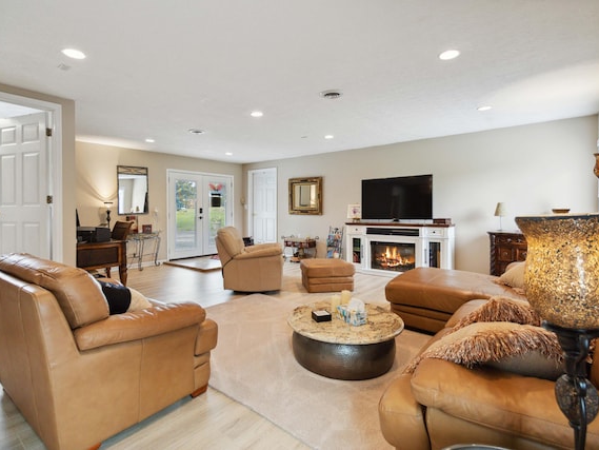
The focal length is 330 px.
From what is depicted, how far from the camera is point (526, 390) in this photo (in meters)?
1.09

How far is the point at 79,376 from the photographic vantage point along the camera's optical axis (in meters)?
1.48

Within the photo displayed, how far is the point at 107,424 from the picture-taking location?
160cm

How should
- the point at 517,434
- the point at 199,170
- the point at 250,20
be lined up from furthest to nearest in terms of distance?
the point at 199,170 > the point at 250,20 > the point at 517,434

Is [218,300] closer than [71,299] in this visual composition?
No

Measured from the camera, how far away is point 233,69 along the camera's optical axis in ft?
9.44

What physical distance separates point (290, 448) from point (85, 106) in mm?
4208

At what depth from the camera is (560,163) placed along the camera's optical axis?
4.72 m

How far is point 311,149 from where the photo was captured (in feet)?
22.0

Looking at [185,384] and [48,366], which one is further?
[185,384]

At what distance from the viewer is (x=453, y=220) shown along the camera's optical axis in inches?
222

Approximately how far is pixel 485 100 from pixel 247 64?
271 centimetres

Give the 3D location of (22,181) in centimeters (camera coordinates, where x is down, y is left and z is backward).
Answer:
(-48, 306, -363)

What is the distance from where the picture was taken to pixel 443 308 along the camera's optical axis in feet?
9.57

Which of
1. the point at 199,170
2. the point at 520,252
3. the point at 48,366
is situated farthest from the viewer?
the point at 199,170

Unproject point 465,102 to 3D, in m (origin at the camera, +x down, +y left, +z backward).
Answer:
(-1.39, -1.89, -3.85)

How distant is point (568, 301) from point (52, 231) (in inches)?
168

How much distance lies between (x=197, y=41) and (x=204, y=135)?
10.3 feet

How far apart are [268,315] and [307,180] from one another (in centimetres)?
432

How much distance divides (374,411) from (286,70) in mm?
2670

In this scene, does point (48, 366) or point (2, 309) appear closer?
point (48, 366)

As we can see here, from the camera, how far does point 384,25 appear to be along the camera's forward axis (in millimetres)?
2225

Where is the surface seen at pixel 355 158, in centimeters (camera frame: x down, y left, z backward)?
(-134, -112, -677)
